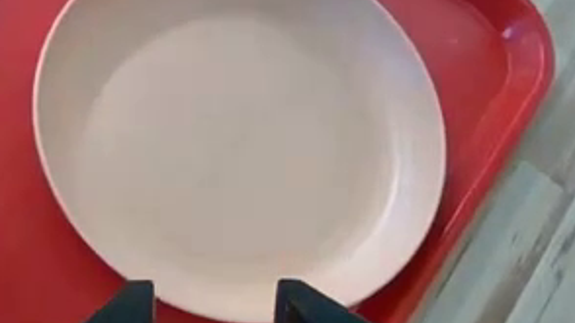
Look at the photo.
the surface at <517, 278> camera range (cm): 44.5
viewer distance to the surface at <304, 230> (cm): 39.2
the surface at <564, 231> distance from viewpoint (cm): 47.1
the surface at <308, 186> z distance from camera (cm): 40.6
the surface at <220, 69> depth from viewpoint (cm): 41.9
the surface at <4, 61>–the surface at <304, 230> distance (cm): 21.4
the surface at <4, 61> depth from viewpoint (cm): 37.6
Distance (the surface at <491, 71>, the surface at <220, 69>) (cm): 20.7
